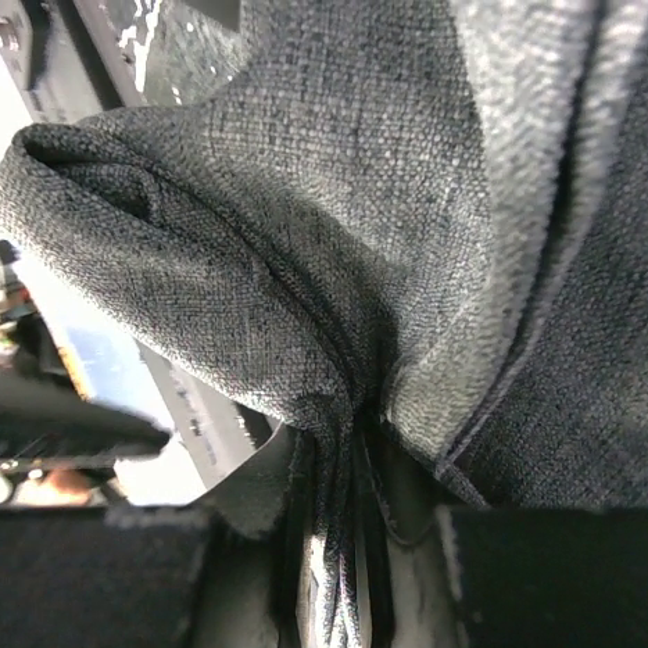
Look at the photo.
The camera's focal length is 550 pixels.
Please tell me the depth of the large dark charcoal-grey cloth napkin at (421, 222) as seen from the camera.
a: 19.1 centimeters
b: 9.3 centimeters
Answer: b
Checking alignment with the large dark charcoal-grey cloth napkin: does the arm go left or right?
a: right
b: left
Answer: a
